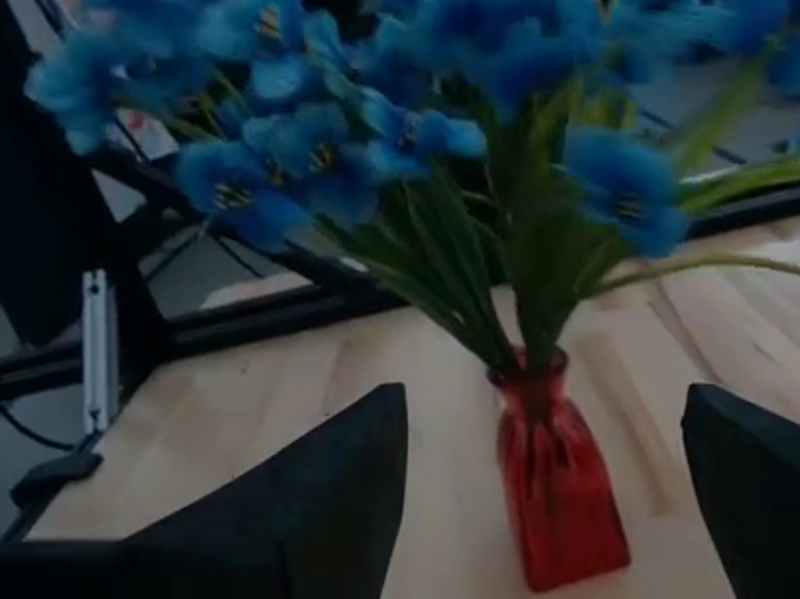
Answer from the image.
Query: Quick check: width of the vase at (558, 491)?
1. 4.0 inches
2. 2.7 inches
3. 1.8 inches
4. 1.2 inches
Result: 3
